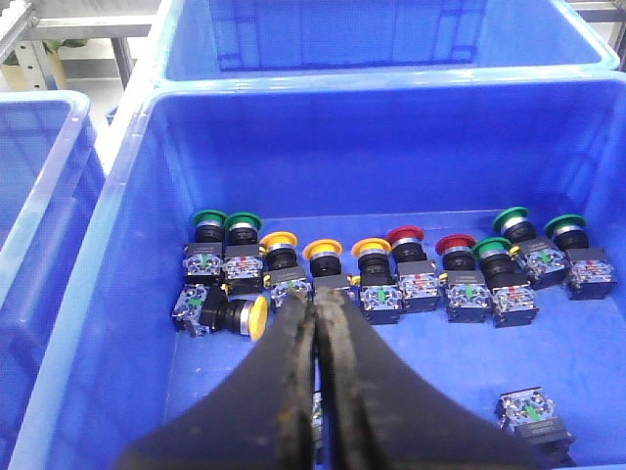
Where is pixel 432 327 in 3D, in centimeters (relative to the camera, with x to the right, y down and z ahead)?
(10.5, 10.0, 42.8)

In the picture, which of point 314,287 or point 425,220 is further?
point 425,220

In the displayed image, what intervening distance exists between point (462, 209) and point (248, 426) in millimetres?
488

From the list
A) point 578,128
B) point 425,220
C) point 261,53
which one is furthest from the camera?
point 261,53

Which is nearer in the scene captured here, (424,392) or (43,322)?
(424,392)

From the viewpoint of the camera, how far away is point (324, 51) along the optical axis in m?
0.684

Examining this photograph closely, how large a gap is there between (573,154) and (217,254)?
0.355 metres

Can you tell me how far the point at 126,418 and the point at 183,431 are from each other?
28.0 centimetres

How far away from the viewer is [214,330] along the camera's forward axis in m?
0.413

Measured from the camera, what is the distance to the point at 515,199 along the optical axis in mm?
514

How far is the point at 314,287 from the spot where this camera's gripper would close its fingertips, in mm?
308

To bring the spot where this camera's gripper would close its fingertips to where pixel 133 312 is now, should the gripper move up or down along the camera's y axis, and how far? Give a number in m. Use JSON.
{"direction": "down", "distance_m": 0.032}

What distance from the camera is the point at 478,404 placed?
1.247 ft

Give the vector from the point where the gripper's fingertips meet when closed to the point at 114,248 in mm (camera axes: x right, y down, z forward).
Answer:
(-124, -12, 186)

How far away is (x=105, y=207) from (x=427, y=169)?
0.977 feet

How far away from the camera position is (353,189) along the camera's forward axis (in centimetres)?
48.7

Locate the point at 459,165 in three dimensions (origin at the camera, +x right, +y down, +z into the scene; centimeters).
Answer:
(14.3, -4.8, 47.4)

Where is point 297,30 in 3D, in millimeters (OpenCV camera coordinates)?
(-22, -251, 662)

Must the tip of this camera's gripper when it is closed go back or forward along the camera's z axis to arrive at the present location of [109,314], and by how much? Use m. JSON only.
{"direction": "forward", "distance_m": 0.170}

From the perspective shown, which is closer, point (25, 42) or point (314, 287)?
point (314, 287)

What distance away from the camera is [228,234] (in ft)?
1.544

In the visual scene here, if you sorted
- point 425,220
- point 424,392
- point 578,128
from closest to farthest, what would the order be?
point 424,392
point 578,128
point 425,220

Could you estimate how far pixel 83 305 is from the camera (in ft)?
0.857

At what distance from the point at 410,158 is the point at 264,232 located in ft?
0.541

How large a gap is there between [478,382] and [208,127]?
1.018 ft

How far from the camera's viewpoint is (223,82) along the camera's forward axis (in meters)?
0.414

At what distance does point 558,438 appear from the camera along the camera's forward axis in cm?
33.4
